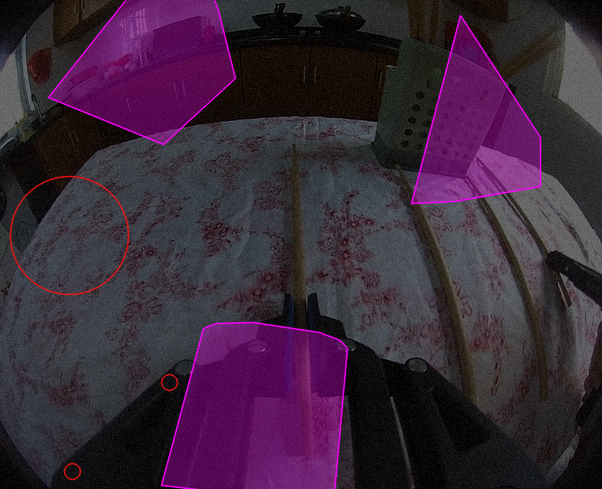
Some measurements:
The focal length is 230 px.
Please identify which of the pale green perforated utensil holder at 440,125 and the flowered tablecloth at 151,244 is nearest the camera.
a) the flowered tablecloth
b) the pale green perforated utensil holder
a) the flowered tablecloth
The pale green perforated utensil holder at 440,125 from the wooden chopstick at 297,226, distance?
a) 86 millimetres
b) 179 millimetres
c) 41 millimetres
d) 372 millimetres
b) 179 millimetres
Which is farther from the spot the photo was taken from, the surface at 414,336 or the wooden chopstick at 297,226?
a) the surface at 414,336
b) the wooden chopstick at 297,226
b) the wooden chopstick at 297,226
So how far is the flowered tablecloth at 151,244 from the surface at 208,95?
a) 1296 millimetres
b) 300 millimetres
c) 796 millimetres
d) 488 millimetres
a) 1296 millimetres
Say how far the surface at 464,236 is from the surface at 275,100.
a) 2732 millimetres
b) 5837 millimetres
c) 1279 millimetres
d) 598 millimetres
c) 1279 millimetres
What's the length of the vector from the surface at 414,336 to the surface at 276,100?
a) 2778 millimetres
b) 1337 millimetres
b) 1337 millimetres
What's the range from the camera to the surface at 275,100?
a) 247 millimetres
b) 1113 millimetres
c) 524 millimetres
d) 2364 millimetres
b) 1113 millimetres
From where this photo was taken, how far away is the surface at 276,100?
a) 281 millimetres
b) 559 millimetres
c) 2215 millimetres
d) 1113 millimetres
d) 1113 millimetres
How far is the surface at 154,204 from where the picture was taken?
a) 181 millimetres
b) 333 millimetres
a) 181 millimetres
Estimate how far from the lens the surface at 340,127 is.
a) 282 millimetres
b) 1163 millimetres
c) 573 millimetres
a) 282 millimetres
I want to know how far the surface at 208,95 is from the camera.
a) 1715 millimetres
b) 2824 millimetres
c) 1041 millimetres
c) 1041 millimetres
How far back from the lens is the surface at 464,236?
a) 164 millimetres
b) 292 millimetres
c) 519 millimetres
a) 164 millimetres
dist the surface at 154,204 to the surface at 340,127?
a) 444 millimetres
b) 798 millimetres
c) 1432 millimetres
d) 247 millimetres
d) 247 millimetres
